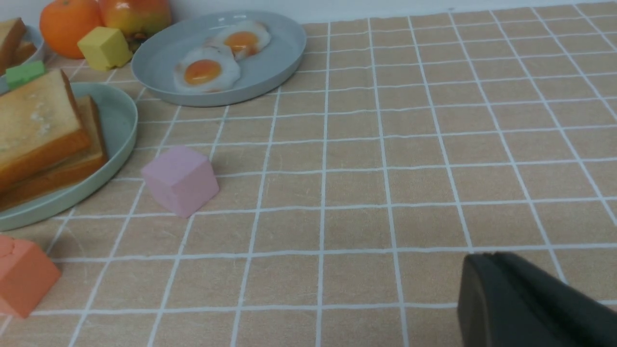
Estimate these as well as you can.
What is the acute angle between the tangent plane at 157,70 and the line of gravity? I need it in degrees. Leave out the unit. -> 77
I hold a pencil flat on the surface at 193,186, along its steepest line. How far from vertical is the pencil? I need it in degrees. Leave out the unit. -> 0
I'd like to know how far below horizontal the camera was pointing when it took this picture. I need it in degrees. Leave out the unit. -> 42
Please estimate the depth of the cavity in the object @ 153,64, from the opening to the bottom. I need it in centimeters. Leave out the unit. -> 1.9
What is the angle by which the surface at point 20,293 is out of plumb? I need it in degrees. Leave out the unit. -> 0
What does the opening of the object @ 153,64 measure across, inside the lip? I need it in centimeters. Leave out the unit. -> 16.3
